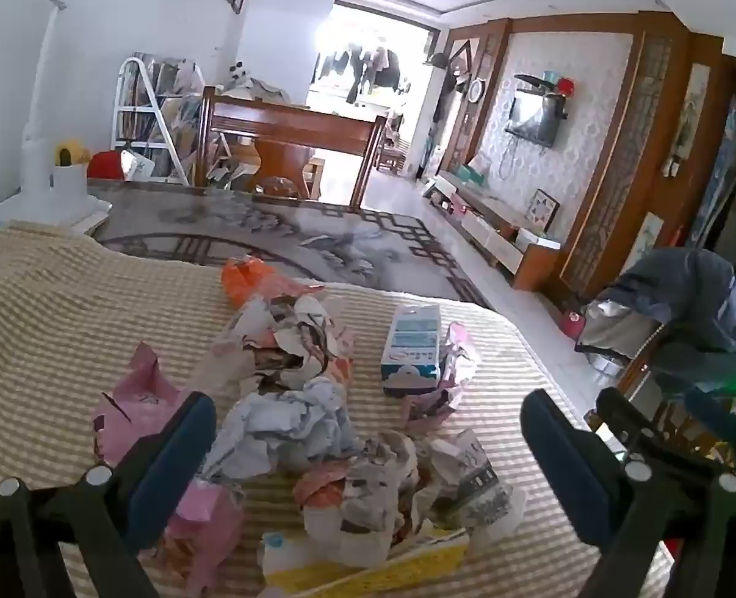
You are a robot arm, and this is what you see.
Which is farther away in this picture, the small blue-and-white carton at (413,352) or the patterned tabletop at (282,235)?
The patterned tabletop
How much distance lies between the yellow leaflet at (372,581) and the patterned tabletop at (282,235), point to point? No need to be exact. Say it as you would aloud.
Fifty-three centimetres
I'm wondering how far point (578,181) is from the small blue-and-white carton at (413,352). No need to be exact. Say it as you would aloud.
Two hundred eighty-two centimetres
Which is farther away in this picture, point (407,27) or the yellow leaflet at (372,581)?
Point (407,27)
